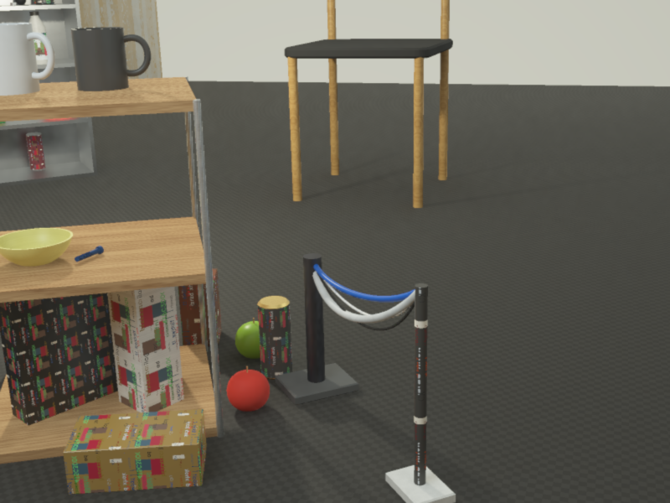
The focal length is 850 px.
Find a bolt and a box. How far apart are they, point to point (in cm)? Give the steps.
Bolt: pixel (90, 253), depth ≈ 126.1 cm
Box: pixel (146, 348), depth ≈ 126.9 cm
Gap in the image plane ≈ 16.3 cm
Depth gap = 126.9 - 126.1 = 0.8 cm
Distance = √(gap in the image plane² + depth gap²) = √(16.3² + 0.8²) = 16.3 cm
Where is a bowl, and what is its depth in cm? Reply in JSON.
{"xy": [34, 241], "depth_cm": 129.3}
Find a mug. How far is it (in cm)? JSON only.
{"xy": [105, 58], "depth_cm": 122.4}
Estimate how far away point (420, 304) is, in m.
1.023
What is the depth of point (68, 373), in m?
1.304
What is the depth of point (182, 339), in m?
1.568
